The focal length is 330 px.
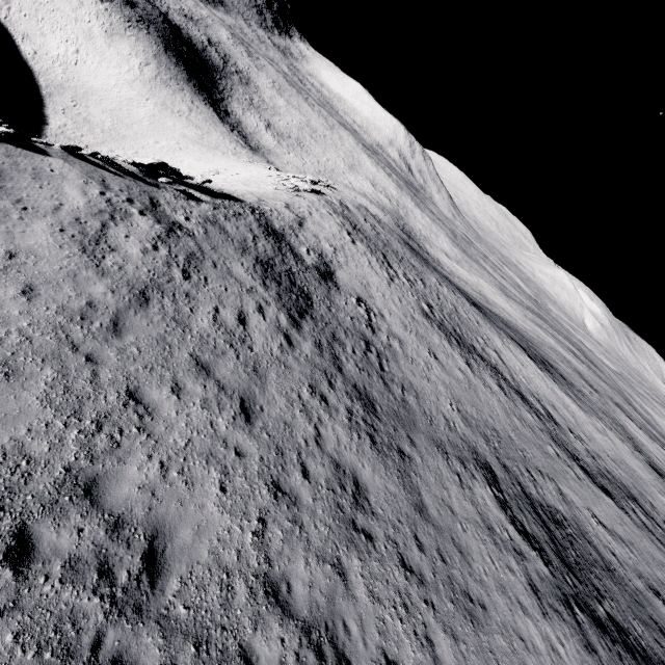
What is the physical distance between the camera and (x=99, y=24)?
60.5 m

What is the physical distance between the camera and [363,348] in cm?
1644

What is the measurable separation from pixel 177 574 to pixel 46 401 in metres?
4.22

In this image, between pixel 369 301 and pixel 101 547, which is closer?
pixel 101 547

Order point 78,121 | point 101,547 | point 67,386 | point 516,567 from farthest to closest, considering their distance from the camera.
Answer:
point 78,121 → point 516,567 → point 67,386 → point 101,547

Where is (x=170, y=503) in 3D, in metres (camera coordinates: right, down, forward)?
(-3.25, 3.44, 6.69)

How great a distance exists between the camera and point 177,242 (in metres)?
13.1

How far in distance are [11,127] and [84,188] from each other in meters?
50.7

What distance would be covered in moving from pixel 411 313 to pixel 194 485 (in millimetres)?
20474

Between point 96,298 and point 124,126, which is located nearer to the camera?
point 96,298

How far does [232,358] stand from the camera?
10.6 m

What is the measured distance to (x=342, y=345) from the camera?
15422 millimetres

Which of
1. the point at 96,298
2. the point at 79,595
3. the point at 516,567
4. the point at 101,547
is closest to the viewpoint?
the point at 79,595

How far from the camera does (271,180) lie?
114ft

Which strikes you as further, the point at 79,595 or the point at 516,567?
the point at 516,567

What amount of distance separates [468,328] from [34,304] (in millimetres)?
31624

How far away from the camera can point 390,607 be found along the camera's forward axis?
7.85m

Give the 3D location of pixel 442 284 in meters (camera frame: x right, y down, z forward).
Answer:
(13.08, -5.77, 39.69)

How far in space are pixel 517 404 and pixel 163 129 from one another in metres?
69.3

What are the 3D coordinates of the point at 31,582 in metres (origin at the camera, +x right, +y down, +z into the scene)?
(-4.41, 3.66, 4.88)

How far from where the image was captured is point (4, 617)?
177 inches

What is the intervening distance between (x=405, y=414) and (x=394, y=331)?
680 cm

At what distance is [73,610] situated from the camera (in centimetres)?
491
